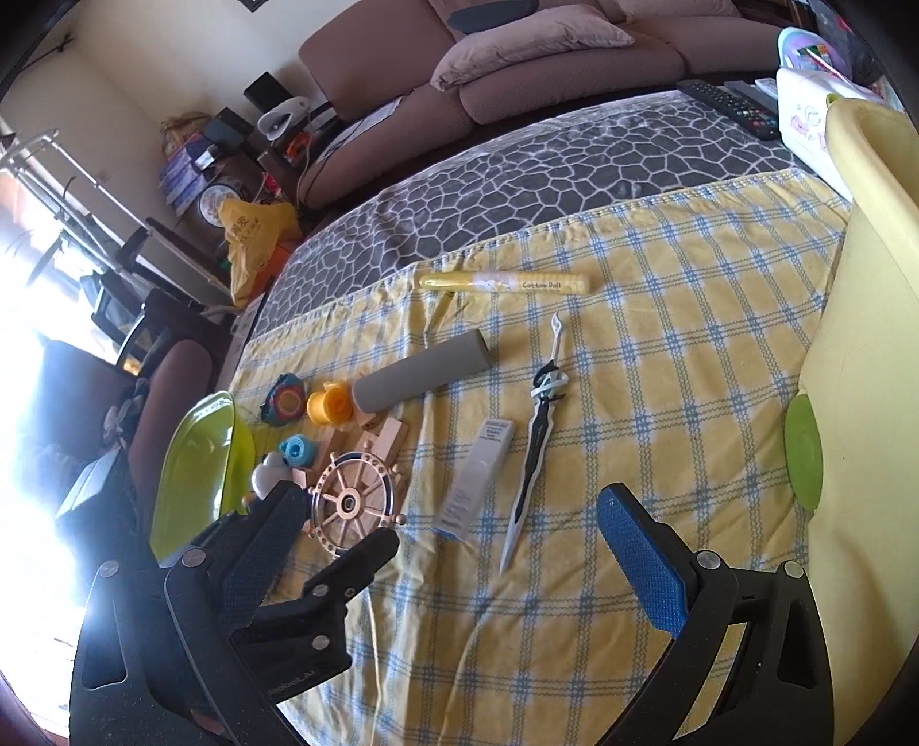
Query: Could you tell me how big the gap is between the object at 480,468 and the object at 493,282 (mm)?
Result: Approx. 94 mm
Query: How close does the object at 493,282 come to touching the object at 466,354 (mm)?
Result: Approx. 48 mm
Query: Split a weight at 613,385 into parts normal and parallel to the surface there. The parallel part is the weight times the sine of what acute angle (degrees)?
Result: Approx. 0 degrees
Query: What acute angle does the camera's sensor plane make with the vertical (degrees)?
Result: Approx. 49 degrees
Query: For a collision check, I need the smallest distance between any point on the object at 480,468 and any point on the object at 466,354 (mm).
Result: Approx. 34 mm
